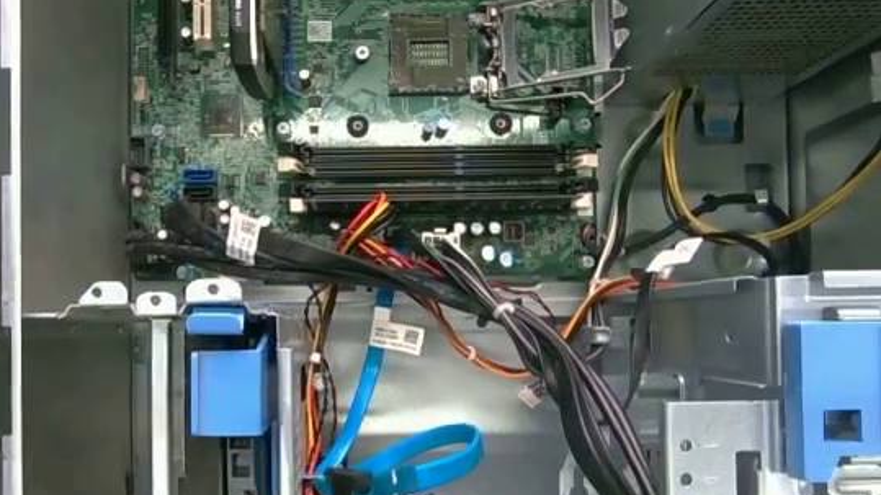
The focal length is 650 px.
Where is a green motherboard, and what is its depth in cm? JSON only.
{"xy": [373, 0], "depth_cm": 34.2}
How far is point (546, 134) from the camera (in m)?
0.339
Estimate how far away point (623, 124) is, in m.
0.348
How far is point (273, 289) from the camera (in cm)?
34.8
